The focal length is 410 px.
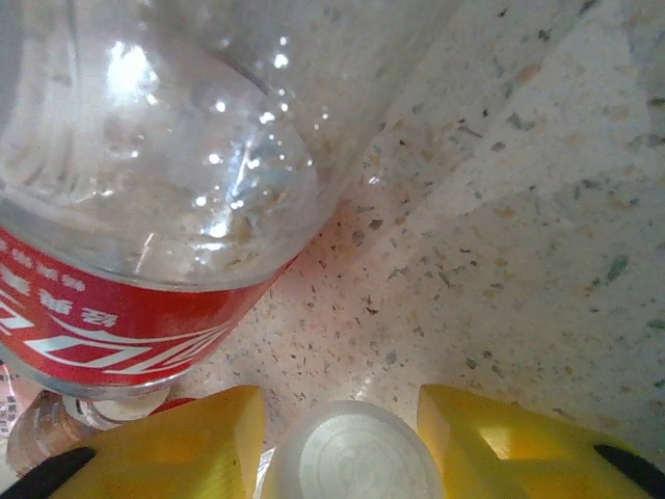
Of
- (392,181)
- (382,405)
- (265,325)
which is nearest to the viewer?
(392,181)

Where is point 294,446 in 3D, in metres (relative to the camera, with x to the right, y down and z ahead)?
(-0.008, 0.038, 0.080)

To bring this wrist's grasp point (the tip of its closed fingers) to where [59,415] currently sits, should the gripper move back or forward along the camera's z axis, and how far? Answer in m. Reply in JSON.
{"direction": "forward", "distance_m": 0.114}

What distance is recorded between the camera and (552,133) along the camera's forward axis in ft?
0.202

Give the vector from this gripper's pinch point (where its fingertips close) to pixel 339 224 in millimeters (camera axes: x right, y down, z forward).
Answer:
(0, -42, 3)

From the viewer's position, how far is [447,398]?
8.0cm

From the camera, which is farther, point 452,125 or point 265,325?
point 265,325

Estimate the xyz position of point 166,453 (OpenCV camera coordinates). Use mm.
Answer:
(-30, 35, 71)

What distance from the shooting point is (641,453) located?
0.069 metres

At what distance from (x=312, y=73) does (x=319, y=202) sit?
0.089ft

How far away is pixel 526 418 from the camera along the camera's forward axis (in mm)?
72

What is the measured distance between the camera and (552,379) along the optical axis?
0.075 metres

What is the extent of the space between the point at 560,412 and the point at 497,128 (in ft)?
0.177

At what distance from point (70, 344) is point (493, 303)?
77 mm

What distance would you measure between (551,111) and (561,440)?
51 millimetres

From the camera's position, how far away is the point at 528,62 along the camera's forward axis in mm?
60

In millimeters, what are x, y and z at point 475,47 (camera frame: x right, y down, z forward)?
(22, -33, 64)

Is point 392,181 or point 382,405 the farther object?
point 382,405

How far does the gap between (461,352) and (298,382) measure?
0.062 m

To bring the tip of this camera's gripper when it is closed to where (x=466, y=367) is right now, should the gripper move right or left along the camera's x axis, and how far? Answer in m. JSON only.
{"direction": "right", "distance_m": 0.027}

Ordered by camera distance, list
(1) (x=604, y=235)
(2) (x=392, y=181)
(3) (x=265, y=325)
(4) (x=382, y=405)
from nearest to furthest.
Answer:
(1) (x=604, y=235) < (2) (x=392, y=181) < (4) (x=382, y=405) < (3) (x=265, y=325)

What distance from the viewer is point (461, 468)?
6.4cm

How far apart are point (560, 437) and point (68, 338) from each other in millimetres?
84

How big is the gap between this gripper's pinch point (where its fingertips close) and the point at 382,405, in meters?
0.020

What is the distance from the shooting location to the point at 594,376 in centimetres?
7.0

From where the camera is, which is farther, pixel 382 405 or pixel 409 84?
pixel 382 405

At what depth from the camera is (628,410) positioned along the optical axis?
68mm
